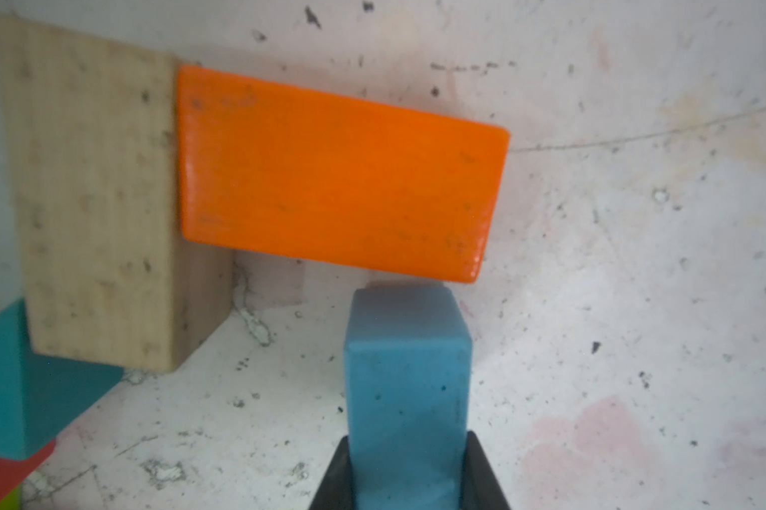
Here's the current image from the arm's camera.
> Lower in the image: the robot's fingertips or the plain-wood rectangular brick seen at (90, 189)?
In the image, the robot's fingertips appear lower than the plain-wood rectangular brick seen at (90, 189).
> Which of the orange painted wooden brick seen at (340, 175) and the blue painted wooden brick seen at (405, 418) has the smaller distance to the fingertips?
Looks like the blue painted wooden brick.
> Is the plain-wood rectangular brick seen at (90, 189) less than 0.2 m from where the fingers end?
Yep
